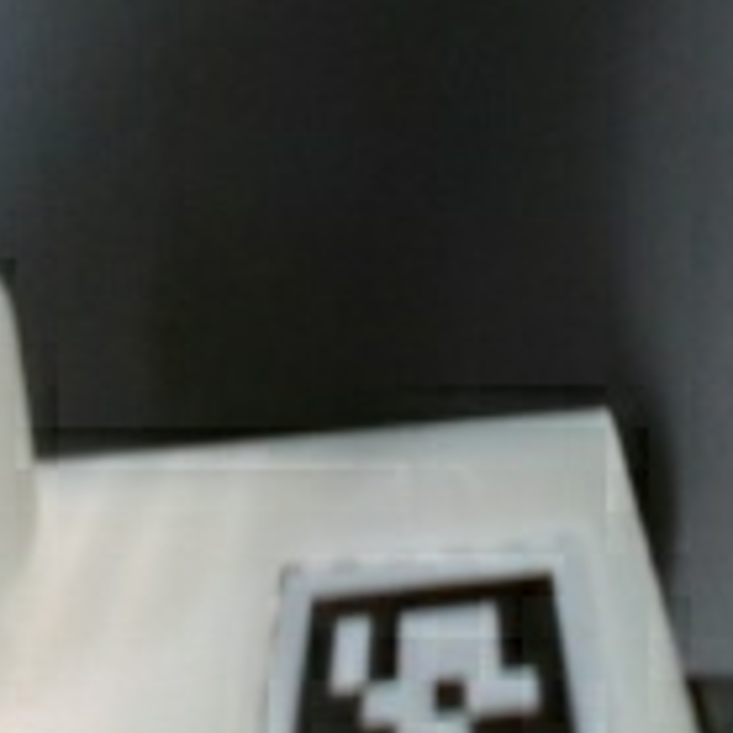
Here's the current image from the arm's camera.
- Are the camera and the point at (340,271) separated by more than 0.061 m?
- yes
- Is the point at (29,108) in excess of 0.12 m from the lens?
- no
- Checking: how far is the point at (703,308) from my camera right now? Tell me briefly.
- Estimated at 0.080 m.
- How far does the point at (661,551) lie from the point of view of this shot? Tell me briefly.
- The camera is 0.086 m from the point at (661,551).
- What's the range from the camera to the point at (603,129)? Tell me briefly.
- It's about 0.077 m away.
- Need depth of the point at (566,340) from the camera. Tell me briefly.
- The point at (566,340) sits about 0.082 m away.
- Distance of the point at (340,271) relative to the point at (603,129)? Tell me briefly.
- 0.027 m
